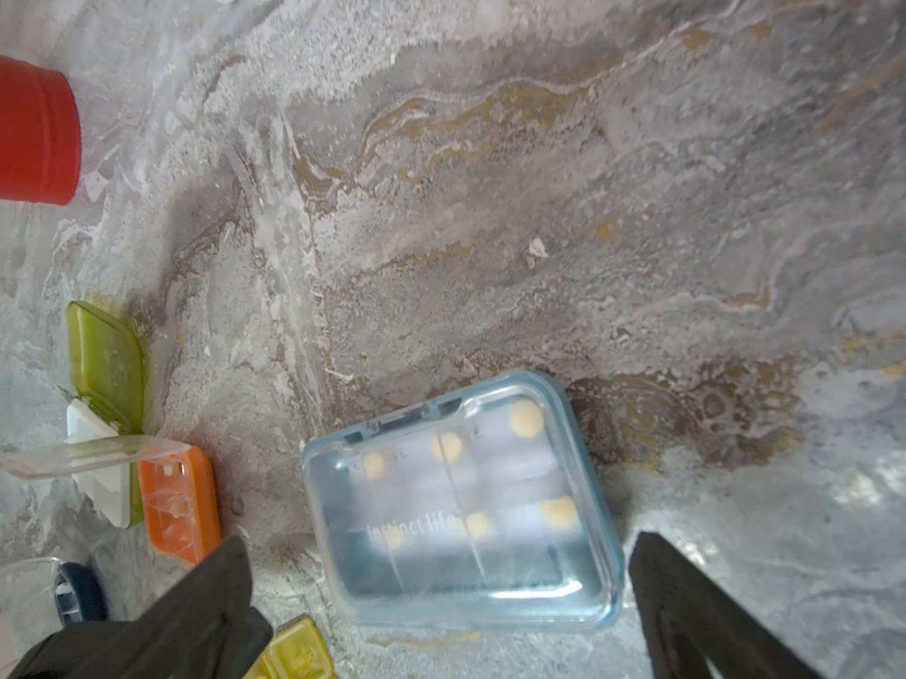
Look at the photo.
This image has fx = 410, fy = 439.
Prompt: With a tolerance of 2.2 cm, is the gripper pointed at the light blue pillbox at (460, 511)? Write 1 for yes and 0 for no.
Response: 0

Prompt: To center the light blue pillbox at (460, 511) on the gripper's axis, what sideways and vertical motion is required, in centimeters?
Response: right: 0.4; down: 3.3

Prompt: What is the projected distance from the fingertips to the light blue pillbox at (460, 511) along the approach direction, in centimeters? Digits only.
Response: 4.1

